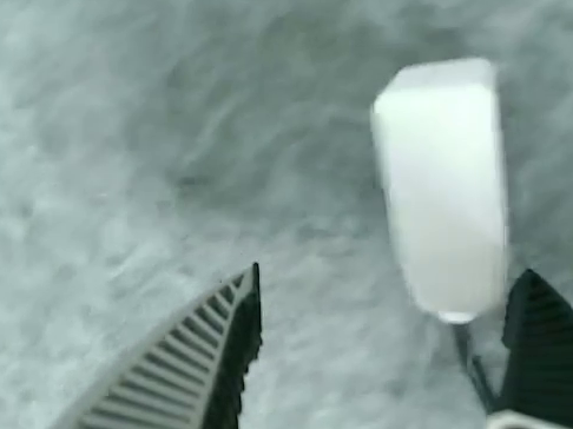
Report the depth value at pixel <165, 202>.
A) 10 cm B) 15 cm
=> B
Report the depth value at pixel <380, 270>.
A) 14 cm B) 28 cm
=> A
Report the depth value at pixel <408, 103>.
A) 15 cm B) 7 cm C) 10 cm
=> C
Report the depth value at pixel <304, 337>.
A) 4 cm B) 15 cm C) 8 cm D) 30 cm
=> B
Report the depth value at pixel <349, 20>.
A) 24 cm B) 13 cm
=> B
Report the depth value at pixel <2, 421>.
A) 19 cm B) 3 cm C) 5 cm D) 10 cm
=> A
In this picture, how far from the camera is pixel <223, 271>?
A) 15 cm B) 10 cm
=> A
